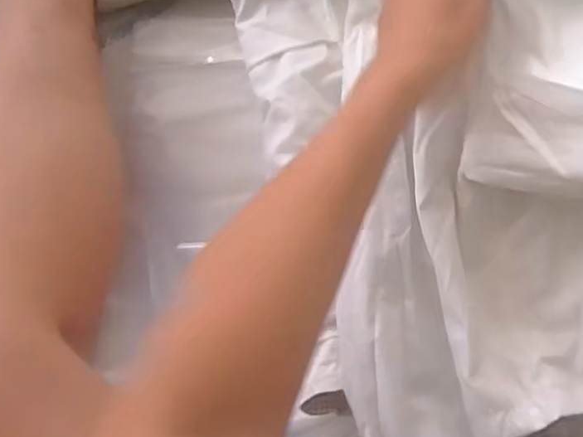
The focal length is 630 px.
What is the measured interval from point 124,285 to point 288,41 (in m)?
0.28

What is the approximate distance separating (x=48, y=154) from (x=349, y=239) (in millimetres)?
279

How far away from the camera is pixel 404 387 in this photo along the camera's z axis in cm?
48.7

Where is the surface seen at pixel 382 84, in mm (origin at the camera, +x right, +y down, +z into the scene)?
(62, -88, 407)

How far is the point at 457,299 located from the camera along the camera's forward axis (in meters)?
0.47

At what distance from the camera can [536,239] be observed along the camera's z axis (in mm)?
491

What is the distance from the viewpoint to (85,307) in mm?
505

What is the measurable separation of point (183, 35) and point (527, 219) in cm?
39.1

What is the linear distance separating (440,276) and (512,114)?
134 millimetres

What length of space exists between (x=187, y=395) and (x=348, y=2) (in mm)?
401

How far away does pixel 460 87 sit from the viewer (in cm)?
49.2

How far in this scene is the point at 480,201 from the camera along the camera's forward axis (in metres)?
0.49

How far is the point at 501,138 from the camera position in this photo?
1.486 ft

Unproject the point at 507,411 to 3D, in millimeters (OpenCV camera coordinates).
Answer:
(160, 141, 446)

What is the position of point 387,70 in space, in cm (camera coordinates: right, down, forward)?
(6.6, -9.8, 40.8)

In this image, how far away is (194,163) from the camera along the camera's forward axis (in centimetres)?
64.2

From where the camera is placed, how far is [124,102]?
2.219 ft

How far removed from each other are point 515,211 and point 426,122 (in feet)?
0.34
